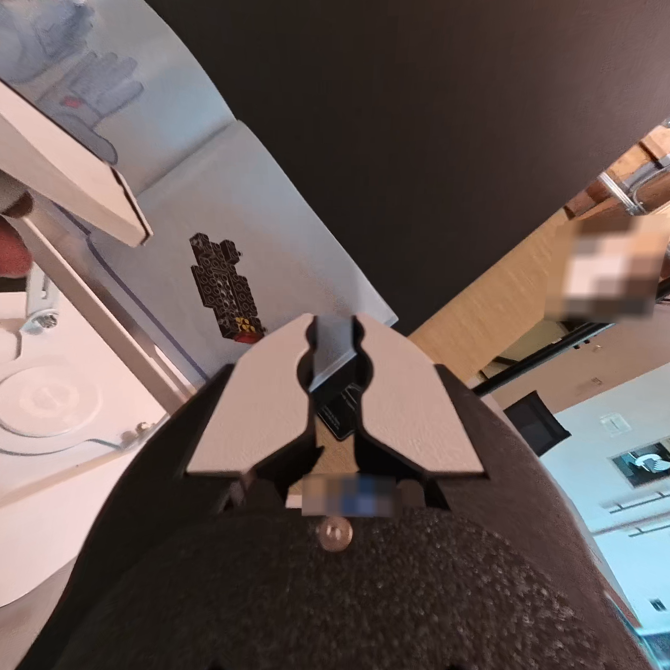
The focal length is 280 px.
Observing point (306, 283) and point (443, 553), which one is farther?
point (306, 283)

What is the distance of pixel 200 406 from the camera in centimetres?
7.9

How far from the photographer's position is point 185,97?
140 mm

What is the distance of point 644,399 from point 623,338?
93.3 centimetres

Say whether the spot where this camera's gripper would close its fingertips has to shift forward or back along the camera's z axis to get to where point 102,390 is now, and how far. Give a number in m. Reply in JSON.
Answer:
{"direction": "forward", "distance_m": 0.117}

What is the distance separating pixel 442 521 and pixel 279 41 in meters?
0.213

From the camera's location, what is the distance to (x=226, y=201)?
13.9cm

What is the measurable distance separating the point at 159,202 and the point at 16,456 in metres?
0.217

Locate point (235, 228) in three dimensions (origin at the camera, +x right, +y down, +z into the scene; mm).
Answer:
(-49, -53, 139)

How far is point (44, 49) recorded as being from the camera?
13.7cm

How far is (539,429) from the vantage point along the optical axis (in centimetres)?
211.7

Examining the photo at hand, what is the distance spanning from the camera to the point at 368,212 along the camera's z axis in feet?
0.486

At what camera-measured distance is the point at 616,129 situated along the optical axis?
0.527ft

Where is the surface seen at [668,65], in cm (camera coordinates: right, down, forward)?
(19.3, -15.6, 16.3)

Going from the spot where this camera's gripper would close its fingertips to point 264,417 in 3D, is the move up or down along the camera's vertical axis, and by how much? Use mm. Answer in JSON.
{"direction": "down", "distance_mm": 31}

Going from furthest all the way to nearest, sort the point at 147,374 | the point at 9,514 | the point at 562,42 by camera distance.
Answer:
the point at 9,514
the point at 562,42
the point at 147,374

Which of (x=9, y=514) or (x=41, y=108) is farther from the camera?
(x=9, y=514)

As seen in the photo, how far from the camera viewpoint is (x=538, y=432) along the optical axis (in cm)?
212.2

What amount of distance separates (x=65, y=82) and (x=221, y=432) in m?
0.191

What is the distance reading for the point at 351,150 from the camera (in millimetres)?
147

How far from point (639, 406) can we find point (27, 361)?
522.2cm

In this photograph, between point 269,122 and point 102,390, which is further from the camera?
point 102,390

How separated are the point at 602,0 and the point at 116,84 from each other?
26.7 centimetres

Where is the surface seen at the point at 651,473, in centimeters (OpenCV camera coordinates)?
(393.7, 172.7, 349.9)

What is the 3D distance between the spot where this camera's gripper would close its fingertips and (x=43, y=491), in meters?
0.247

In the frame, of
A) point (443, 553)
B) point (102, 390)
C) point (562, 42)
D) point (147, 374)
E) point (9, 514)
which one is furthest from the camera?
point (102, 390)

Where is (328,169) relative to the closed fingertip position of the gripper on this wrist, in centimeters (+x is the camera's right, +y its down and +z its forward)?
(-0.3, -7.8, 0.2)
